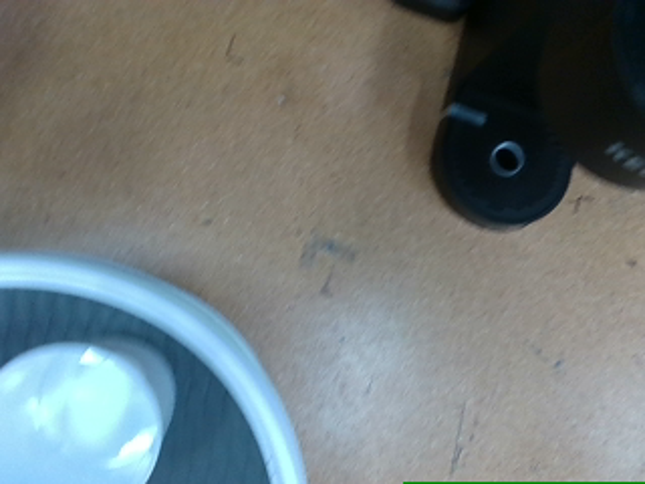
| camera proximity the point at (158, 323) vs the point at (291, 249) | The point at (158, 323) |
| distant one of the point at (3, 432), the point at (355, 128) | The point at (355, 128) |
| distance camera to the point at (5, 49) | 50.0 centimeters |
